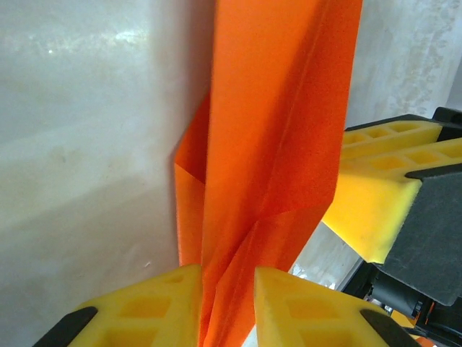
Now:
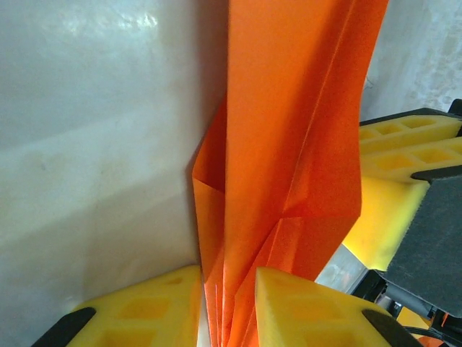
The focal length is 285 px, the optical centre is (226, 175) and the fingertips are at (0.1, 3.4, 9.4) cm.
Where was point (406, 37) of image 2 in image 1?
[370, 54]
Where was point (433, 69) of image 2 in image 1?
[401, 81]
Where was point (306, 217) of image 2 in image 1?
[284, 211]
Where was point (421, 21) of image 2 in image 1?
[383, 40]
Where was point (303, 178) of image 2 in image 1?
[281, 176]
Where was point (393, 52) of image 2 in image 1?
[360, 66]
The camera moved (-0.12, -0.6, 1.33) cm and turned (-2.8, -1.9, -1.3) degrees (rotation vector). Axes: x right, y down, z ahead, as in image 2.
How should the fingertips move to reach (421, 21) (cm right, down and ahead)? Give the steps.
Match in image 1: (383, 40)
Lens distortion: small
Without the rotation = (383, 40) rotated by (2.8, 1.9, 1.3) degrees = (403, 24)
Disparity in x = 403 - 421 = -18 px
Pixels from centre = 403 - 226 = 177 px
Depth = (focal length * move right - pixels from centre * move ahead) / disparity = (285 * (-0.12) - 177 * 1.33) / (-18) = (-34.2 - 235.41) / (-18) = -269.61 / (-18) = 15.0 cm
Right of the camera: about 10.4 cm
Down from the camera: about -8.3 cm
Offset = (right, down, depth) - fingertips = (10.4, -8.3, 15.0) - (0.1, 3.4, 9.4) = (10.3, -11.7, 5.6) cm
Between the fingers? no
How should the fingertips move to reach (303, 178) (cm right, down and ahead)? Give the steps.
Match in image 1: (281, 176)
Lens distortion: small
Without the rotation = (281, 176) rotated by (2.8, 1.9, 1.3) degrees = (291, 163)
Disparity in y = 163 - 178 = -15 px
Pixels from centre = 163 - 175 = -12 px
Depth = (focal length * move down - pixels from centre * move ahead) / disparity = (285 * (-0.6) - (-12) * 1.33) / (-15) = (-171 - (-15.96)) / (-15) = -155.04 / (-15) = 10.3 cm
Right of the camera = (x - centre x) * depth / focal length = (303 - 226) * 10.3 / 285 = 2.8 cm
Down from the camera = (y - centre y) * depth / focal length = (178 - 175) * 10.3 / 285 = 0.1 cm
Offset = (right, down, depth) - fingertips = (2.8, 0.1, 10.3) - (0.1, 3.4, 9.4) = (2.7, -3.3, 0.9) cm
Between the fingers? no
